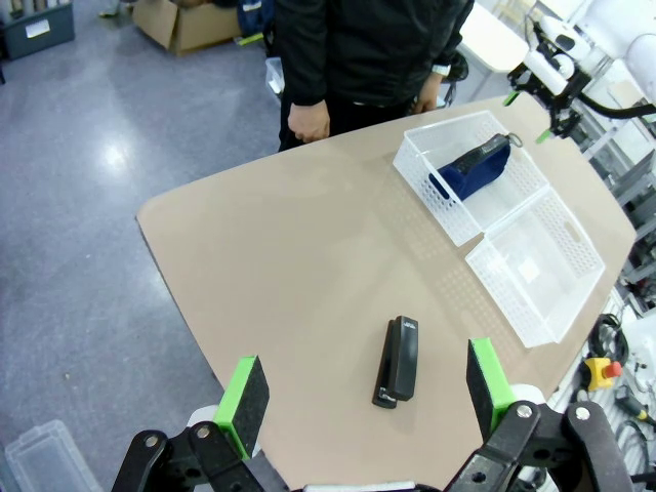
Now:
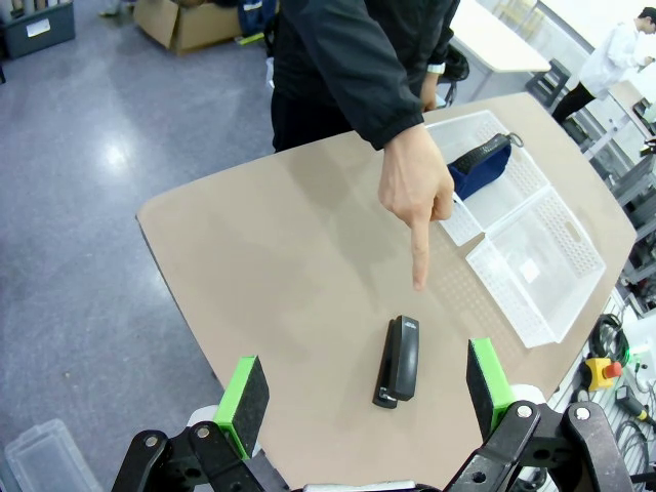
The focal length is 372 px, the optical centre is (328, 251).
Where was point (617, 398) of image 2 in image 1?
[617, 397]
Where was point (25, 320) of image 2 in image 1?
[25, 321]
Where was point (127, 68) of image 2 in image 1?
[127, 68]
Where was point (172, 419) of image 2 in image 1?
[172, 420]
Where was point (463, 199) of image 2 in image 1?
[463, 199]
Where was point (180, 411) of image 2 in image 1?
[180, 411]
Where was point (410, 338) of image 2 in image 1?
[409, 338]
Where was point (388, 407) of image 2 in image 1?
[388, 407]
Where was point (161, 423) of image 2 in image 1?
[161, 424]
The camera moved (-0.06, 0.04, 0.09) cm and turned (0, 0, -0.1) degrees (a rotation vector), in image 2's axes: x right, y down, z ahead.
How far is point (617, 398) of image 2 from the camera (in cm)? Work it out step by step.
Match in image 1: (617, 397)
Lens distortion: too large to triangulate
Depth ~ 73.0 cm
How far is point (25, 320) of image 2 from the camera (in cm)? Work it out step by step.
Match in image 1: (25, 321)
Lens distortion: too large to triangulate
Depth ~ 104.1 cm
